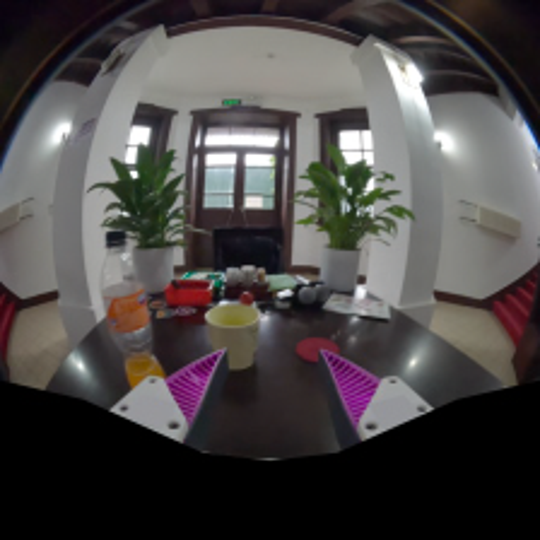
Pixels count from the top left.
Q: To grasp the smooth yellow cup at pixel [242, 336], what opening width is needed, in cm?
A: 7.4
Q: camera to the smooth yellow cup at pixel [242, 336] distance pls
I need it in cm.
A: 31.3
